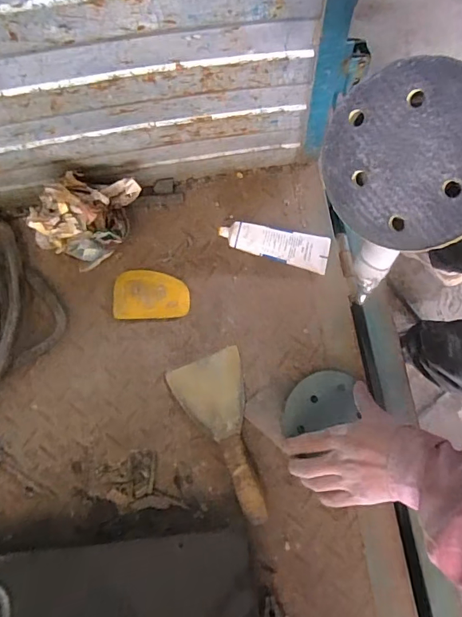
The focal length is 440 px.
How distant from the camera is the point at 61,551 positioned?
53.0cm

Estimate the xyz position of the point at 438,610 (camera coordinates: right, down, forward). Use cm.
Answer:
(26.2, 36.2, 55.8)

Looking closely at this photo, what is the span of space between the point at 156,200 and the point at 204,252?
0.343ft

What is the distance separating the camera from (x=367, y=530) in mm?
548

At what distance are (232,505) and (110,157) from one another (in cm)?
45.7

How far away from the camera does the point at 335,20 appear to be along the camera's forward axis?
359mm

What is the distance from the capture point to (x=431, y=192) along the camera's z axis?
254mm

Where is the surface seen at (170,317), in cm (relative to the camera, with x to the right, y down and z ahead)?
(-7.4, 0.4, 60.0)

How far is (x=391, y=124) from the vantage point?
257mm

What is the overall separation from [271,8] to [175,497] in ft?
1.77

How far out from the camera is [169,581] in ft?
1.65

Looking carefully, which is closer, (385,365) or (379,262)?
(379,262)

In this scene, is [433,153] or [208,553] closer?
[433,153]

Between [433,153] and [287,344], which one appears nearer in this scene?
[433,153]

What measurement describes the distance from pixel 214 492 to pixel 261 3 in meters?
0.53

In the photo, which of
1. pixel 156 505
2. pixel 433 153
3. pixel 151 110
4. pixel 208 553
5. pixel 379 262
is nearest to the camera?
pixel 433 153

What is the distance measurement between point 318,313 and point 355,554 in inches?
11.44

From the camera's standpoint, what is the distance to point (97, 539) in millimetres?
569

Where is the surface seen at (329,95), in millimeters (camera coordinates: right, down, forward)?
(117, -247, 464)

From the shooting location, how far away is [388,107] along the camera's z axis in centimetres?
25.5

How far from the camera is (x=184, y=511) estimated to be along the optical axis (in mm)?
566

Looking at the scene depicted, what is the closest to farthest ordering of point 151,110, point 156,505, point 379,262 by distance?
point 379,262
point 151,110
point 156,505

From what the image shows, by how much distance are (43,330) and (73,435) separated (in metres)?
0.14
